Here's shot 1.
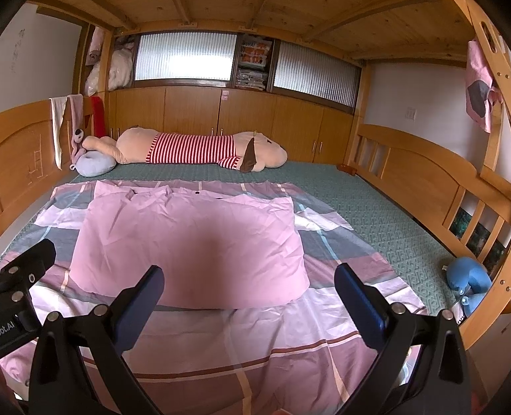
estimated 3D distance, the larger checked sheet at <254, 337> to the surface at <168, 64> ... 1571 millimeters
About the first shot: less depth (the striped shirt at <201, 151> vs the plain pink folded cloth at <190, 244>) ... the plain pink folded cloth
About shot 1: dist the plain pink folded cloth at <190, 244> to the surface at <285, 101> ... 1278 millimeters
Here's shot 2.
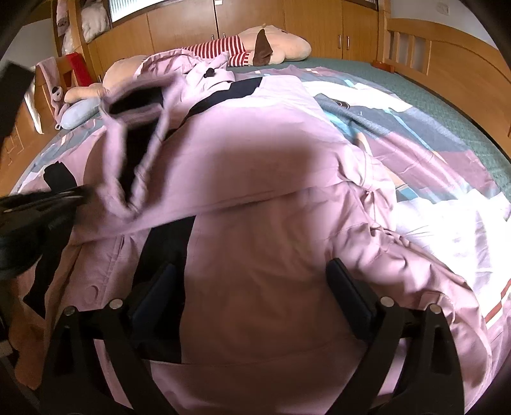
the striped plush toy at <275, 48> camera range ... 629 millimeters
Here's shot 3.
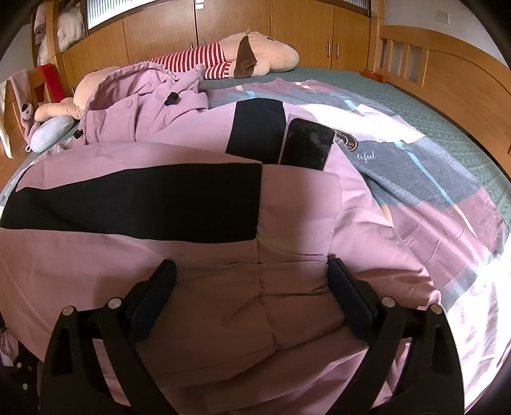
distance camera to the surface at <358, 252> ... 104 millimeters
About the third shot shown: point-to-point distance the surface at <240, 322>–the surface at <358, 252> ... 78 millimeters
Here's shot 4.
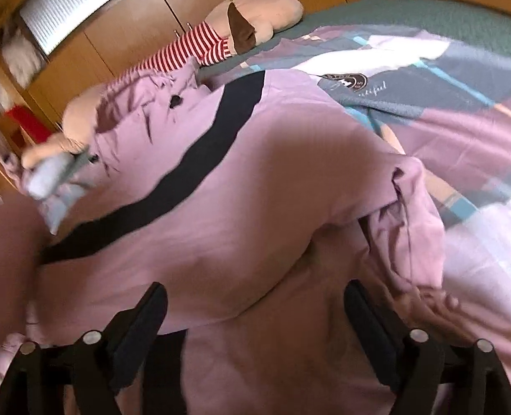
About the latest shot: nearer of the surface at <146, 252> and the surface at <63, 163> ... the surface at <146, 252>
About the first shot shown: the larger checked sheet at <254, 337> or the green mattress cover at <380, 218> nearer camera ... the larger checked sheet
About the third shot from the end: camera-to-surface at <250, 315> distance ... 90 millimeters
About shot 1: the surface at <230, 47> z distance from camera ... 1093 millimeters
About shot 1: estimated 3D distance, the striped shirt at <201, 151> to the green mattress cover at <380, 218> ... 1032 millimeters
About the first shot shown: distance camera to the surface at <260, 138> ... 1179 millimeters
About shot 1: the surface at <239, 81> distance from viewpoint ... 1376 millimeters
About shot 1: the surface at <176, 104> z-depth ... 1167 millimeters
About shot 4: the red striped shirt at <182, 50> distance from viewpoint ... 764 millimeters
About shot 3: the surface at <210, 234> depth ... 104 millimeters
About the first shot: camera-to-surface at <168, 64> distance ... 1070 millimeters
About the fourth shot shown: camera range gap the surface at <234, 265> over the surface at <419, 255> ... 44 millimeters
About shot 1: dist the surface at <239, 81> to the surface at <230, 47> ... 317 millimeters
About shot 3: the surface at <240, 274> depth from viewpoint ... 103 millimeters
